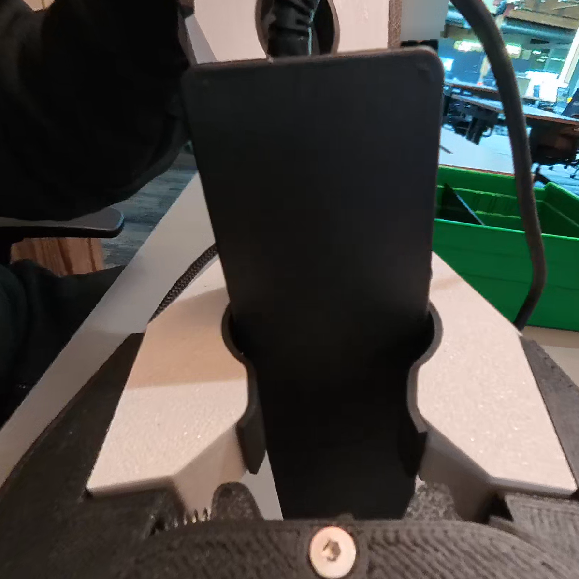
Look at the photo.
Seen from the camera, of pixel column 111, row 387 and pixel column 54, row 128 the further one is pixel column 54, row 128.
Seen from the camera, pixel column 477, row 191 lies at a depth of 49 centimeters.
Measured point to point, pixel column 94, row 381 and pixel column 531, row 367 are 9 centimeters apart.
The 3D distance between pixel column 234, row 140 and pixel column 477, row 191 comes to 51 centimeters.
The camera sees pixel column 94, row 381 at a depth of 8 centimeters.
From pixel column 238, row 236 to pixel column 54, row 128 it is 27 centimeters.
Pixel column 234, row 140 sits 7 centimeters from the camera.
